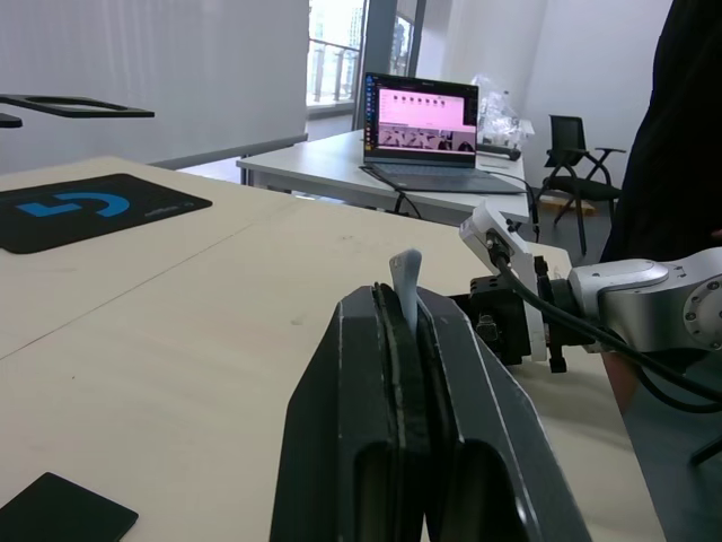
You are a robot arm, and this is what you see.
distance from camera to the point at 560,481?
5.6 cm
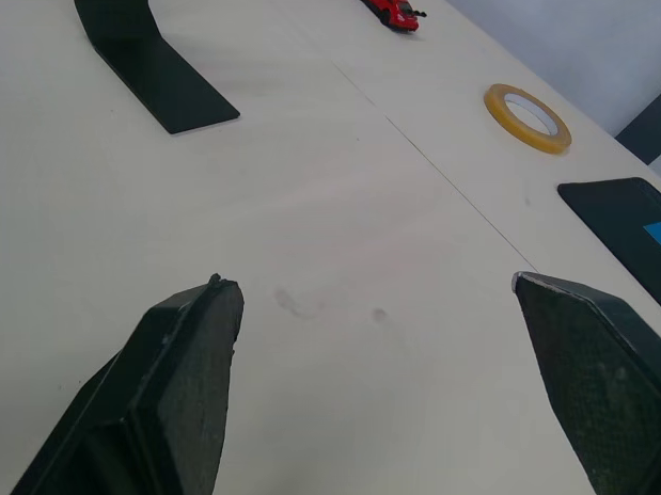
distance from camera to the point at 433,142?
36.2 cm
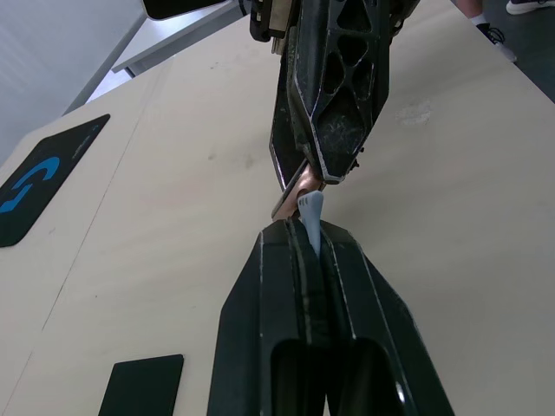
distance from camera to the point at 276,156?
13.4 cm
